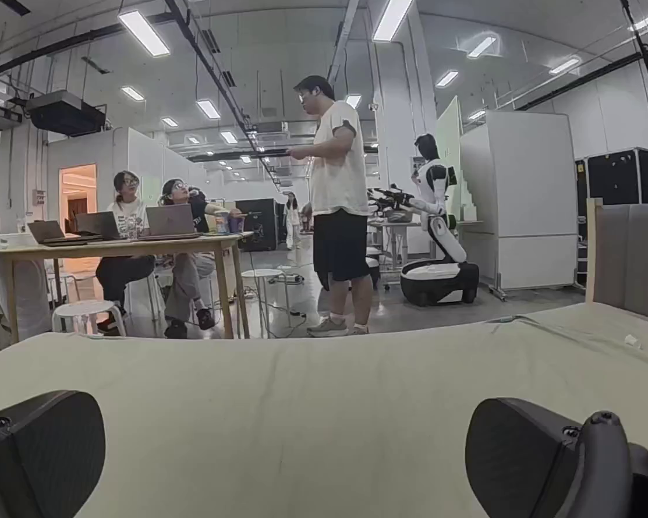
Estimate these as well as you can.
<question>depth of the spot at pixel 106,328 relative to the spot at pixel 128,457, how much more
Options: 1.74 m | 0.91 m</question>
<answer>1.74 m</answer>
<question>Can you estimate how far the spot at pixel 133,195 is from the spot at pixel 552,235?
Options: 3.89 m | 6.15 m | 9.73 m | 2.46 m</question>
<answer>3.89 m</answer>
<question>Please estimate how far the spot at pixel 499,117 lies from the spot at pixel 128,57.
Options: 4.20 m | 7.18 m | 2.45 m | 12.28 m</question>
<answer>7.18 m</answer>
